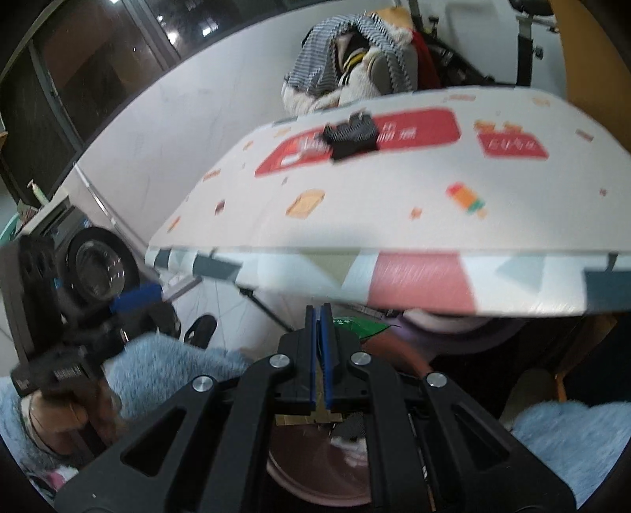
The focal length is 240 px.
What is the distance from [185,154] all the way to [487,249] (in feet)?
4.252

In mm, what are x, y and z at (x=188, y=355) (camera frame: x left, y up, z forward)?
(201, -162, 321)

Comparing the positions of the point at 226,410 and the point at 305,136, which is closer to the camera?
the point at 226,410

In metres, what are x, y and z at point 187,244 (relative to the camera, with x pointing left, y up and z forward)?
(0.221, 0.014, 0.376)

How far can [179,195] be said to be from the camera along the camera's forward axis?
113.9cm

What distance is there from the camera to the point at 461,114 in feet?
1.015

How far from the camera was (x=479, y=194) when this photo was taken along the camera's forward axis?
7.41 inches

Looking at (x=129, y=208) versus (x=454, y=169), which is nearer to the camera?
(x=454, y=169)

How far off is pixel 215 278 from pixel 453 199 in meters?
0.289

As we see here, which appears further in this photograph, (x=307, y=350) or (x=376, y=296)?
(x=376, y=296)

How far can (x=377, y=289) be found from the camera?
0.185 metres

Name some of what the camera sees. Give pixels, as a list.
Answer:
- washing machine (95, 268)
- green foil wrapper (357, 325)
- bin (316, 473)

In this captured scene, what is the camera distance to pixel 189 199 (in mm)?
550

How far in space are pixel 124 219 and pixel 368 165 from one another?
137.5 cm

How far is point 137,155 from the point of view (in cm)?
92.0

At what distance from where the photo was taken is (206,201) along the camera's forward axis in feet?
1.553

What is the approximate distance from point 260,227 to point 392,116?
328 millimetres

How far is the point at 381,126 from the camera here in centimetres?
37.9
